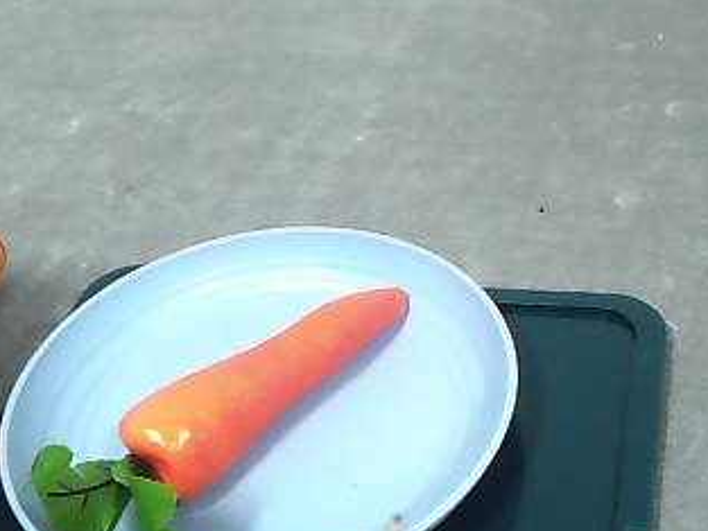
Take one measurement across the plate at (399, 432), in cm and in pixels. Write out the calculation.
Actual span ≈ 19.8 cm
Edges: (21, 523), (492, 302)
Span in the image = √((492 − 21)² + (523 − 302)²) = 520 px
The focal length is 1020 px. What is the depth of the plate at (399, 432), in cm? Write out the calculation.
Distance = focal length × actual span / span in the image = 1020 × 19.8 / 520 = 38.8 cm
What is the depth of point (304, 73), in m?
0.642
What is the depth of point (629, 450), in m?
0.386
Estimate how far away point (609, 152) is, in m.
0.540
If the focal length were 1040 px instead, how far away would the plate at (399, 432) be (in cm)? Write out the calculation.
Distance = focal length × actual span / span in the image = 1040 × 19.8 / 520 = 39.6 cm
